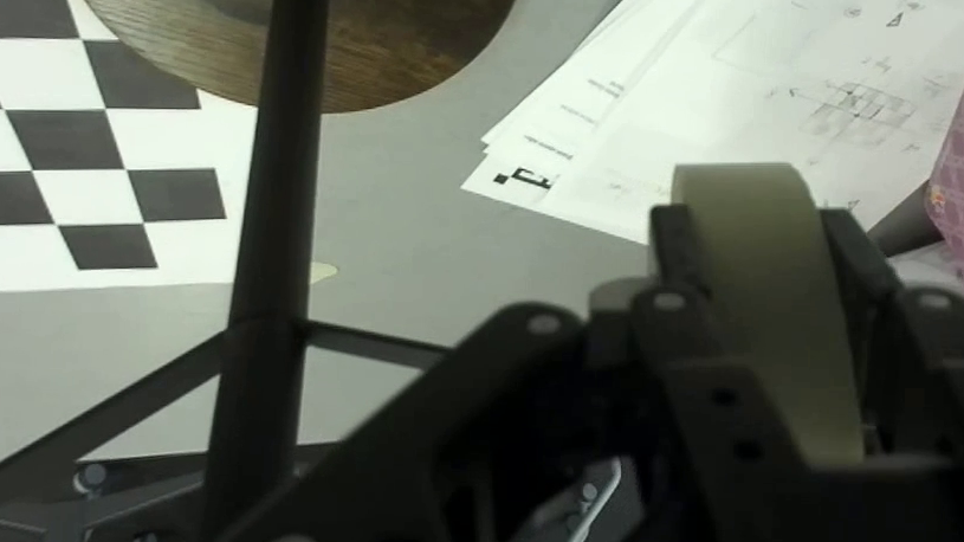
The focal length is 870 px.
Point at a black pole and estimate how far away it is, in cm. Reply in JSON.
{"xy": [254, 427], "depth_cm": 18.8}
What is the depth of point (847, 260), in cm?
14.9
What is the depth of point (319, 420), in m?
0.63
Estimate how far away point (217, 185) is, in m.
0.43
